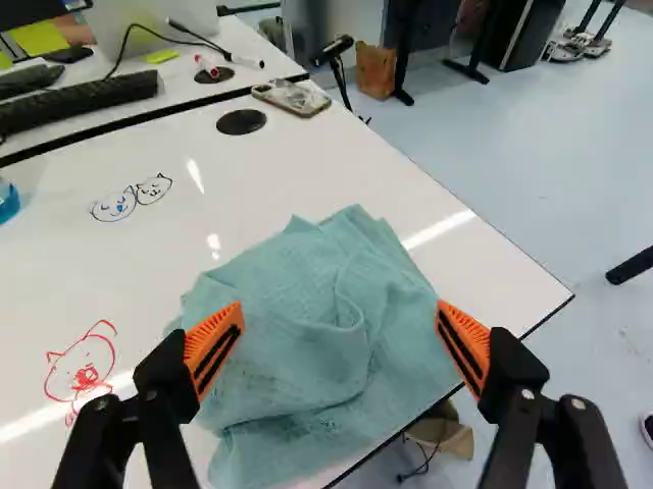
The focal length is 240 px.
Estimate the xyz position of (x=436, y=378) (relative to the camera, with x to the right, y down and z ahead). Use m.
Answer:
(0.081, 0.101, 0.195)

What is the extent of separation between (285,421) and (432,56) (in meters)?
3.268

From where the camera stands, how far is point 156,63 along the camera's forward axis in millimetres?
593

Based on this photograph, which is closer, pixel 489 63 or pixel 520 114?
pixel 520 114

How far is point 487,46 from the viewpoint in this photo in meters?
2.476

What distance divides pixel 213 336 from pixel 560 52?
4215 millimetres

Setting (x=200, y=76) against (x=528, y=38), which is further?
(x=528, y=38)

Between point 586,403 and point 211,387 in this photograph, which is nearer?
point 586,403

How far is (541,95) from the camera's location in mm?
2212

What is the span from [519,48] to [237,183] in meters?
3.435

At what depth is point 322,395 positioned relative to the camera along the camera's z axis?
6.74 inches

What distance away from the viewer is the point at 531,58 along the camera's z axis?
2.516m

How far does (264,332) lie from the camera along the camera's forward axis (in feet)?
0.652

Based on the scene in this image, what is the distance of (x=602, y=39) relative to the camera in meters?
2.788

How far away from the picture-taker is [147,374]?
0.104m

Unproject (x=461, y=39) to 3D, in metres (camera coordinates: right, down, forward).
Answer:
(1.276, -2.177, 2.422)

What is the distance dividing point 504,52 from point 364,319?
136.05 inches

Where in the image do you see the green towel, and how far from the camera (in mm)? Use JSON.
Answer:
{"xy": [307, 346], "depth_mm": 192}
